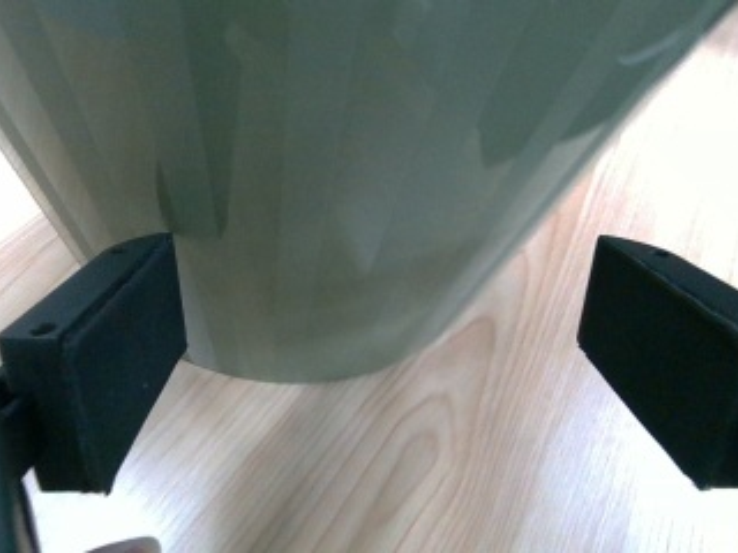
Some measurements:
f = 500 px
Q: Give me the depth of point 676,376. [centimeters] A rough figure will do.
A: 8 cm
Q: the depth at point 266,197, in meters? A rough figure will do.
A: 0.09 m
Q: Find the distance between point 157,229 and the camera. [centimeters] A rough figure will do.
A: 9 cm
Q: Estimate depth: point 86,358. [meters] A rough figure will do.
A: 0.06 m
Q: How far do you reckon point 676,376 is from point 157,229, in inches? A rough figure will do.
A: 4 in
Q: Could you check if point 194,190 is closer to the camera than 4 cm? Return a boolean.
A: False
